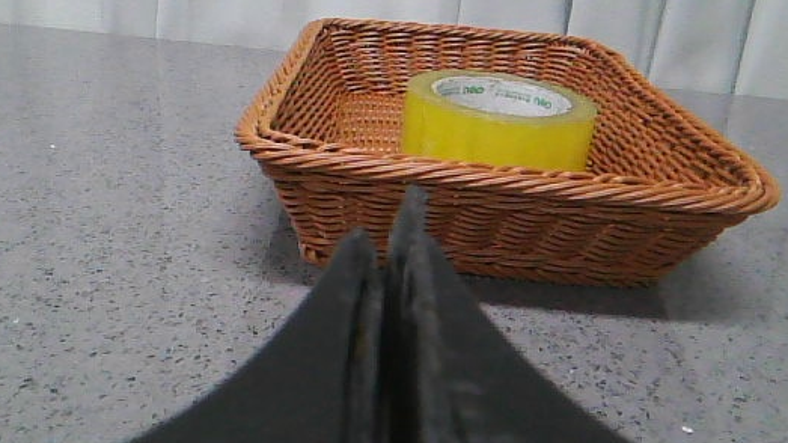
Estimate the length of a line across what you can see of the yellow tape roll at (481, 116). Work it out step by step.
Real size: about 10.4 cm
Edge pixels: (404, 108), (592, 130)
Size in pixels = sqrt((592 - 404)^2 + (130 - 108)^2) = 189 px
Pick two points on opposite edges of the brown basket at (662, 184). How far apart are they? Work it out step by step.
Real size: about 23.7 cm
Edge pixels: (236, 132), (767, 174)
Size in pixels = sqrt((767 - 236)^2 + (174 - 132)^2) = 533 px
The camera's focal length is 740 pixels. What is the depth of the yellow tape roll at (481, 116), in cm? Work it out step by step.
Distance = focal length * real size / size in pixels = 740 * 10.4 / 189 = 40.7 cm
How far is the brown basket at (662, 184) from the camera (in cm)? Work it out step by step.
Distance = focal length * real size / size in pixels = 740 * 23.7 / 533 = 32.9 cm
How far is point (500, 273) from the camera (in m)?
0.349
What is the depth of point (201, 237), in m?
0.367
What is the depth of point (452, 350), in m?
0.081
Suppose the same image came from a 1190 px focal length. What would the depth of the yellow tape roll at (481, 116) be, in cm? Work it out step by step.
Distance = focal length * real size / size in pixels = 1190 * 10.4 / 189 = 65.5 cm
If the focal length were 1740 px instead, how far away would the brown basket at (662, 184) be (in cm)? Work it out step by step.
Distance = focal length * real size / size in pixels = 1740 * 23.7 / 533 = 77.4 cm
